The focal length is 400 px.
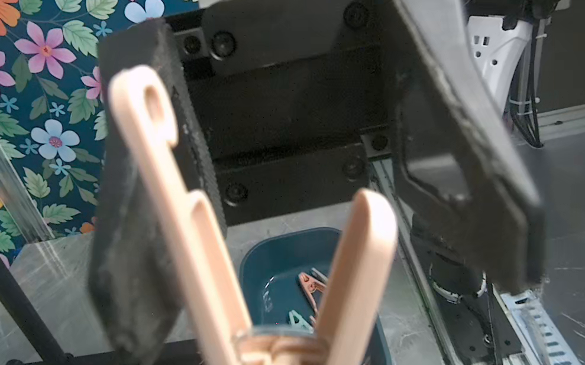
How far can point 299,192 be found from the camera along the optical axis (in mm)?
139

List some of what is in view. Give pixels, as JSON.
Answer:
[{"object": "pink clothespin", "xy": [209, 259]}]

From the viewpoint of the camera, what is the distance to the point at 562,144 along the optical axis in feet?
2.500

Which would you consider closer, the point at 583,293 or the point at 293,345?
the point at 293,345

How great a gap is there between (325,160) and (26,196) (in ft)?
2.835

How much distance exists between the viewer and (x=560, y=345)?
1.622ft

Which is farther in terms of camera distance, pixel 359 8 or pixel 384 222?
pixel 359 8

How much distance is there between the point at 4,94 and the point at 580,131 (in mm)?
1076

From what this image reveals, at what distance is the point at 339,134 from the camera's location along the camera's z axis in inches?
5.31

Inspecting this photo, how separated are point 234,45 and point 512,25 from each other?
37.8cm

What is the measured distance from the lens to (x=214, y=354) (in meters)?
0.069

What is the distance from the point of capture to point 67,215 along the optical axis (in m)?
0.844

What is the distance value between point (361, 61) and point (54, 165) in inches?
31.75

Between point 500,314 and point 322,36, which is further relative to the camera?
point 500,314

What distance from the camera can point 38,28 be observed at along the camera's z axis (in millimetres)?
615

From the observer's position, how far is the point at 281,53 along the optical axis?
4.71 inches

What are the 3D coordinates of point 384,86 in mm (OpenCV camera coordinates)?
(29, -29, 122)

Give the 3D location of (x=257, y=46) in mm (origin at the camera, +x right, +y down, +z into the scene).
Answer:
(-11, -40, 119)
